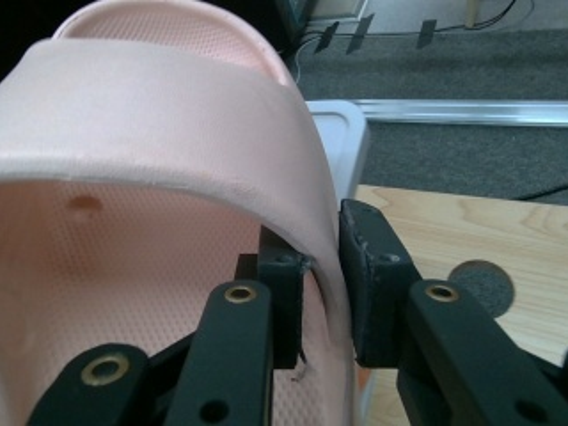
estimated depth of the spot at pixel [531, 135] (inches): 41.4
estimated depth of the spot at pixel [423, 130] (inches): 46.8
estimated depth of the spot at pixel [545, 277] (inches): 11.6
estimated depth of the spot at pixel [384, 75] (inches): 53.6
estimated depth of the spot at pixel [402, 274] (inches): 2.9
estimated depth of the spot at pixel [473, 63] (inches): 49.1
